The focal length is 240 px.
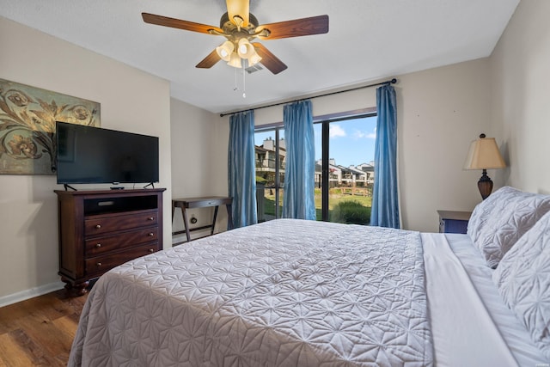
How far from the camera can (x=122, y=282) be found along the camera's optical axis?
1.00 m

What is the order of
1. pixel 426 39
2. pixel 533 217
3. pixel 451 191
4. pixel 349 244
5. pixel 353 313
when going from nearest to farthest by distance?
pixel 353 313, pixel 533 217, pixel 349 244, pixel 426 39, pixel 451 191

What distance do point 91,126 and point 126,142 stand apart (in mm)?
336

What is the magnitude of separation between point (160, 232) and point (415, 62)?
351cm

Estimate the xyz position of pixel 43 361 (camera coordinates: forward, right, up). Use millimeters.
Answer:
(1405, -1364, -1048)

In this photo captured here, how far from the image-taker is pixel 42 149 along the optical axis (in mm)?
2193

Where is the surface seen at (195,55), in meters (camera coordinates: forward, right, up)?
(2.58, -0.86, 1.39)

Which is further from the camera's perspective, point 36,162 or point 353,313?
point 36,162

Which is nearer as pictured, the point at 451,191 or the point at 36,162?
the point at 36,162

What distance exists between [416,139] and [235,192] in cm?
292

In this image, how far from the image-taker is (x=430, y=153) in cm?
286

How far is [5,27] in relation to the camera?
1.99 m

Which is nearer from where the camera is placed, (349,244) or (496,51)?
(349,244)

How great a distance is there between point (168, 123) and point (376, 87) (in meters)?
2.82

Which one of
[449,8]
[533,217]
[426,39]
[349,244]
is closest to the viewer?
[533,217]

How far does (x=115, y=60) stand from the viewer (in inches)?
105

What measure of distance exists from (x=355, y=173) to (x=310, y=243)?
7.29 ft

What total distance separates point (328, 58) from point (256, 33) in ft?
3.83

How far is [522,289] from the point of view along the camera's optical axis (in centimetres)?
70

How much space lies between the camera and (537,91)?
159cm

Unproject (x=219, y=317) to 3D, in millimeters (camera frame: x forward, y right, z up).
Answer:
(732, -170, -412)

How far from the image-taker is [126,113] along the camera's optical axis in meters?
2.80

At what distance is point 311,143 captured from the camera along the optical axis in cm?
360
